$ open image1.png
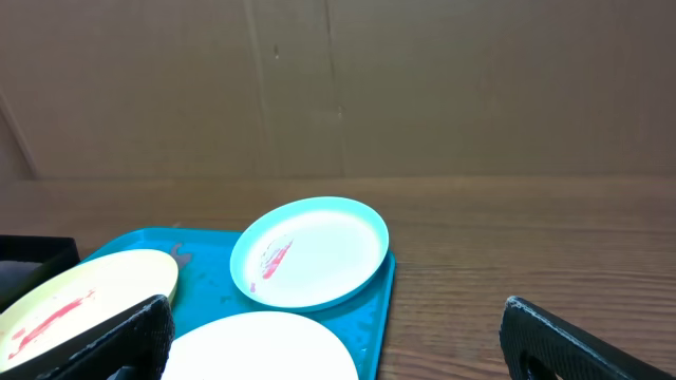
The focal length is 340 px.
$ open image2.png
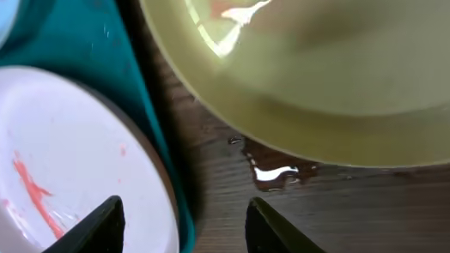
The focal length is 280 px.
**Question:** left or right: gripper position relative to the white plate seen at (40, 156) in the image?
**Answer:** right

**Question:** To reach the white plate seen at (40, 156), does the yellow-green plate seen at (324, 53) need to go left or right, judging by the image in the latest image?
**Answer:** left

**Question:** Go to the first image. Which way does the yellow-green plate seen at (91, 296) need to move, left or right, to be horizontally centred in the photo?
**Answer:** right

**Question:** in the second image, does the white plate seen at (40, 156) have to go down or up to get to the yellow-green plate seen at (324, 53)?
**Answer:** up

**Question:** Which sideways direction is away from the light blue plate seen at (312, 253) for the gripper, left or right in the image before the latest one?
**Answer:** right

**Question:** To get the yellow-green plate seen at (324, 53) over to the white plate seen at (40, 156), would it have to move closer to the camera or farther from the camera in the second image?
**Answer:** farther

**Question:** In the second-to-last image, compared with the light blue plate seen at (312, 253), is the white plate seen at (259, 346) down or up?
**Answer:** down

